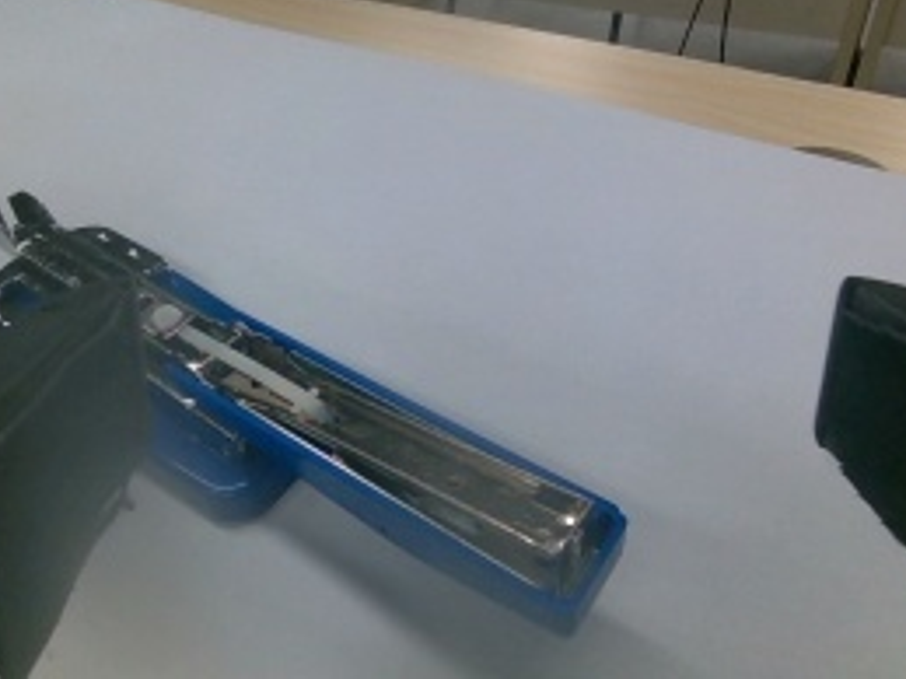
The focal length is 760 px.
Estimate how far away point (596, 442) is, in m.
0.197
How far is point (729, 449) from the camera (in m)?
0.192
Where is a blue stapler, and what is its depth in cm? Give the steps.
Location: (271, 418)
Edge pixels: (227, 520), (317, 354)
Span in pixels = √((317 − 227)² + (520 − 354)²) = 189 px
Physical span ≈ 4.7 cm
Distance = focal length × physical span ÷ span in pixels = 760 × 4.7 ÷ 189 = 18.9 cm
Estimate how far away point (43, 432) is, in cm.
7.0
